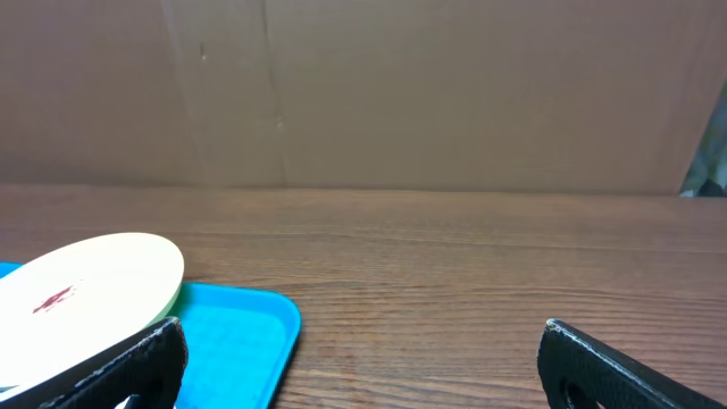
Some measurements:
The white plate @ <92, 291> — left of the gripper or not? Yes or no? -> yes
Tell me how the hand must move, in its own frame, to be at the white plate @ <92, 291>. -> left: 27.8 cm / down: 16.9 cm / forward: 23.2 cm
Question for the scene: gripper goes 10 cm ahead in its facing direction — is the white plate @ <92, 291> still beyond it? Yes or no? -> yes
